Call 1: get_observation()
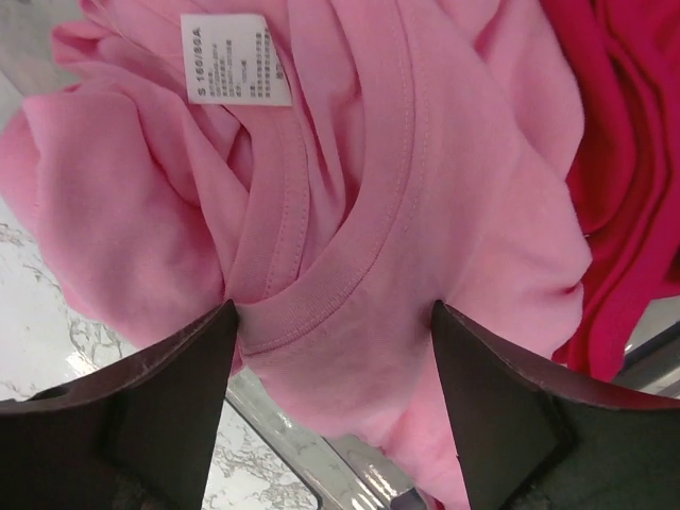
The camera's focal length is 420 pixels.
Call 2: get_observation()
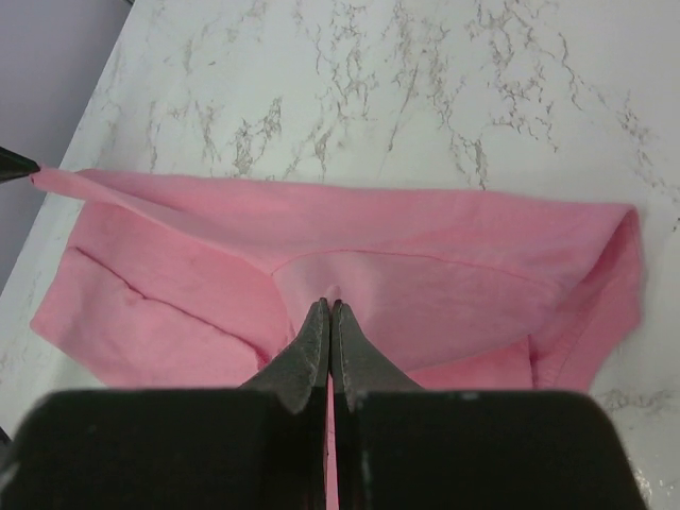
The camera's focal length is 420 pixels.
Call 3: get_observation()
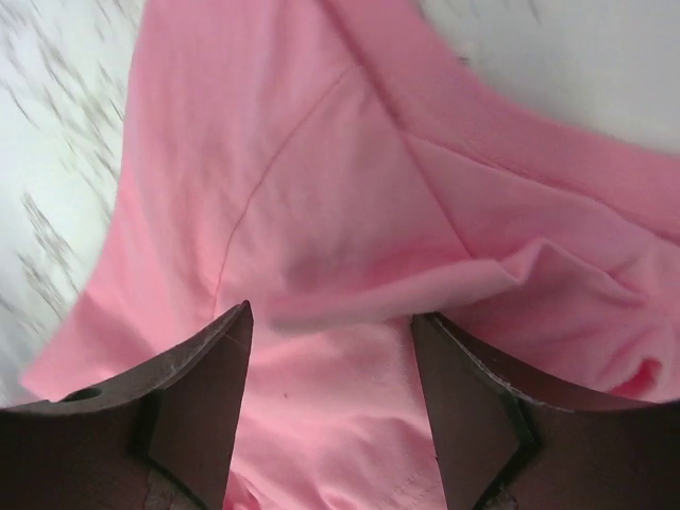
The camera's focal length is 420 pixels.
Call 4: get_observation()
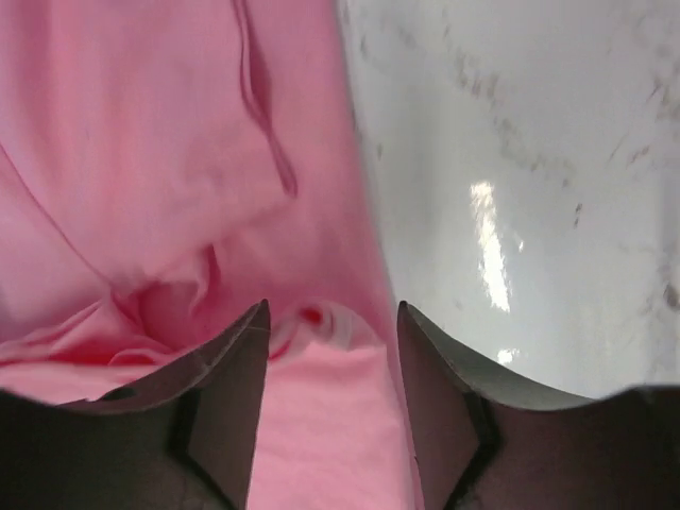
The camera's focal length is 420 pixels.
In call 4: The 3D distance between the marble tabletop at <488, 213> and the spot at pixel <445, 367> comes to 11 centimeters.
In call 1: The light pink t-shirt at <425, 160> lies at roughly 13 centimeters from the camera.
